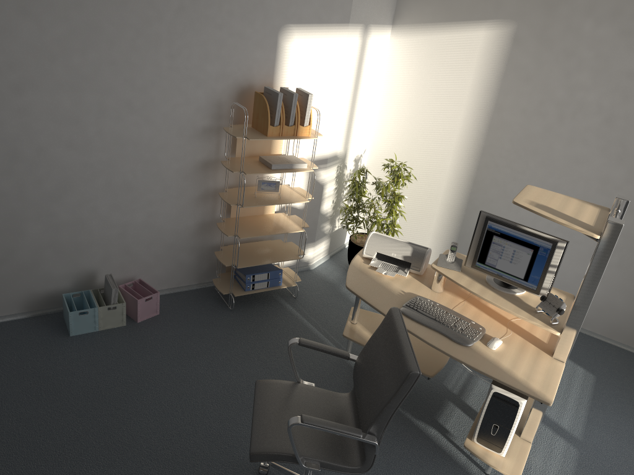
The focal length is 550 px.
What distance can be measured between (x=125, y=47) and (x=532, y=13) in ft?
9.88

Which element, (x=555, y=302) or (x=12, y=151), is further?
(x=12, y=151)

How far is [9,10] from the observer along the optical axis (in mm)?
3042

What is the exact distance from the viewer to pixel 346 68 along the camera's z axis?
173 inches

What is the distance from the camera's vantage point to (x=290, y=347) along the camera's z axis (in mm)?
2737

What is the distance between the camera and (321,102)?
14.3 feet

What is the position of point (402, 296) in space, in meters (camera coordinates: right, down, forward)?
(0.52, 0.36, 3.38)

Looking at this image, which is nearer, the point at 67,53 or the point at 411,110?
the point at 67,53

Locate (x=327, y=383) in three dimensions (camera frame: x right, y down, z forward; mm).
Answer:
(72, 974, 3669)

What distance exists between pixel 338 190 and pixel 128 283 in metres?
2.03

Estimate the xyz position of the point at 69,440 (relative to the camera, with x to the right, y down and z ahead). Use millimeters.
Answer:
(-1331, 1091, 2953)

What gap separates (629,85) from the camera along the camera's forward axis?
4.04m

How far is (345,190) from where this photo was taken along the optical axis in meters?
5.16

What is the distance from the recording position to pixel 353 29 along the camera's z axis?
427 centimetres

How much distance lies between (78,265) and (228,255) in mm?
1076

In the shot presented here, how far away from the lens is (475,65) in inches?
180

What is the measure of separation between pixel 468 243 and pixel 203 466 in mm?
3153

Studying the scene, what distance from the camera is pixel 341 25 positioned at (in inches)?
164

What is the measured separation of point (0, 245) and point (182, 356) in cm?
138

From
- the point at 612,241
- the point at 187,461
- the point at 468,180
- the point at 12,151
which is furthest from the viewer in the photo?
the point at 468,180

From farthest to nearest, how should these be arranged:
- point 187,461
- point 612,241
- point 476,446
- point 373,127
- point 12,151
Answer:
1. point 373,127
2. point 12,151
3. point 476,446
4. point 187,461
5. point 612,241

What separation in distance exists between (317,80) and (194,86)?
99 cm

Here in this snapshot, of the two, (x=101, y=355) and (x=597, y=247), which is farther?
(x=101, y=355)
